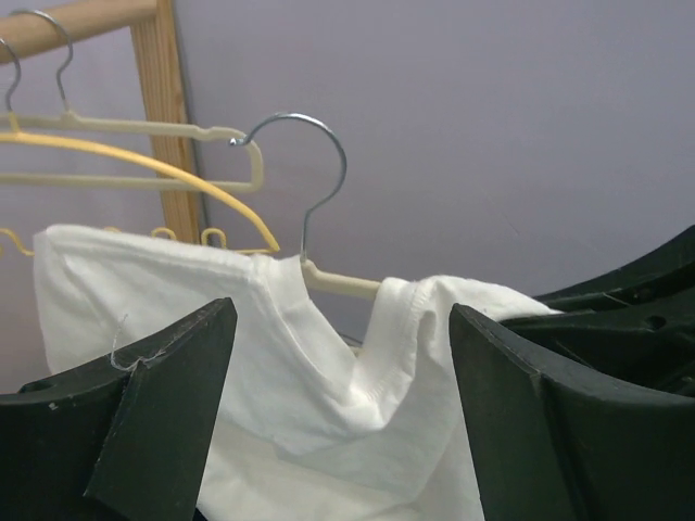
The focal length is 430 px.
How do the spot at pixel column 106, row 414 and the spot at pixel column 593, row 297 compare, which is closer to the camera? Answer: The spot at pixel column 106, row 414.
Looking at this photo, is the spot at pixel column 22, row 299 or the spot at pixel column 631, row 125 farther from where the picture was taken? Answer: The spot at pixel column 22, row 299.
The spot at pixel column 61, row 259 is how far from the camera, in mm? Answer: 247 mm.
what is distance of the spot at pixel column 446, row 437 to the camera
Give it in mm. Answer: 264 mm.
What's the 3D distance the spot at pixel column 631, row 125 to the spot at pixel column 531, row 94, in mm? Answer: 115 mm.
Depth reading at the spot at pixel column 531, row 94, in mm? Answer: 506 mm.
